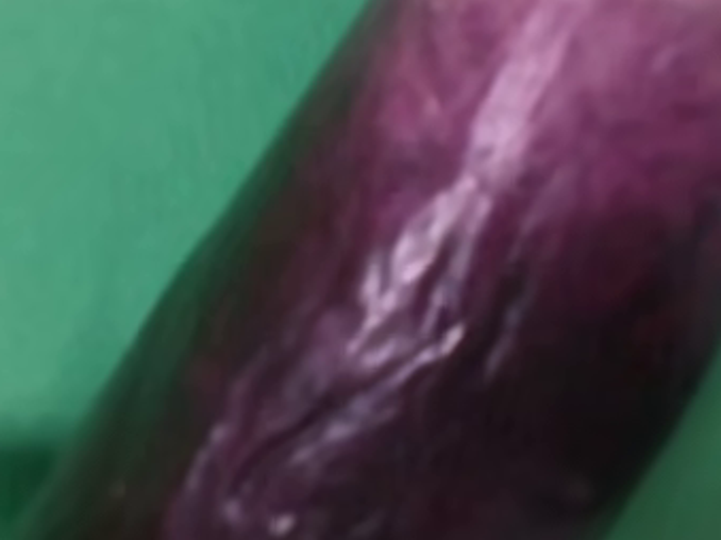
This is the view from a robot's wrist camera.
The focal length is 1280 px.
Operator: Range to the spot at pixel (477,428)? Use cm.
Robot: 10.0 centimeters
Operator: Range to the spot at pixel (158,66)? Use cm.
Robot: 13.0 centimeters
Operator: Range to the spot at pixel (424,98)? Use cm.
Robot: 9.7 centimeters
